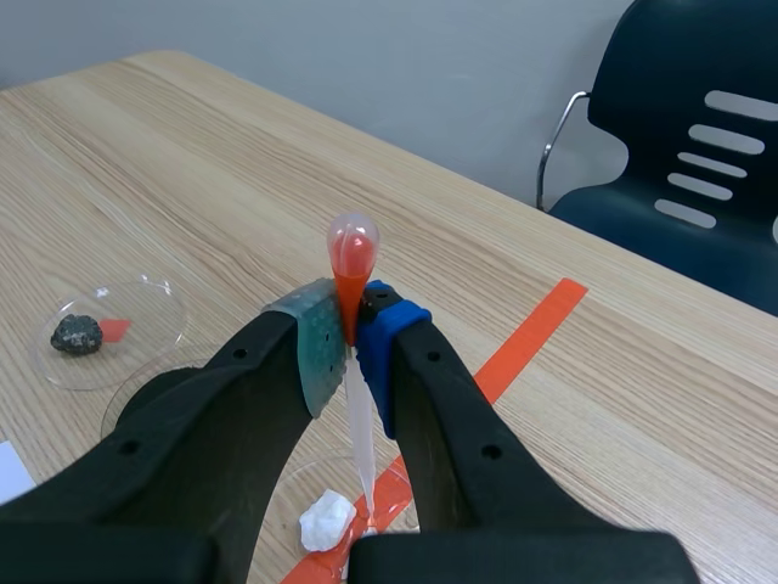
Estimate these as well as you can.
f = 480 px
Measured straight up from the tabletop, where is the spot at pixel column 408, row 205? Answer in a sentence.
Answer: It's 0.0 cm up.
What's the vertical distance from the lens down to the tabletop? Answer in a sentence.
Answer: It's 24.5 cm up.
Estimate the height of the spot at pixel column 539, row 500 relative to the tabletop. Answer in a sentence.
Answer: It's 19.1 cm up.
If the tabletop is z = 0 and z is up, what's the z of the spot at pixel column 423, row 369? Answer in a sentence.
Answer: Its height is 17.8 cm.
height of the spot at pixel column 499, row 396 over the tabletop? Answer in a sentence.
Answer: Its height is 0.0 cm.
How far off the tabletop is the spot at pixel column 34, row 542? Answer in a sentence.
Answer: It's 19.8 cm up.
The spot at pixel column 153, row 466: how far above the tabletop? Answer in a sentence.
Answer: Its height is 19.0 cm.
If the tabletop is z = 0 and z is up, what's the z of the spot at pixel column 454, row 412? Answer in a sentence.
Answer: Its height is 18.3 cm.
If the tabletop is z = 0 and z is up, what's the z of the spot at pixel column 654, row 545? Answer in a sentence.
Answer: Its height is 19.8 cm.
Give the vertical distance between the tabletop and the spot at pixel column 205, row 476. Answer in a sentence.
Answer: It's 17.9 cm up.
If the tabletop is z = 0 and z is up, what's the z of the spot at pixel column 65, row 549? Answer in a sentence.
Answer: It's 20.0 cm up.
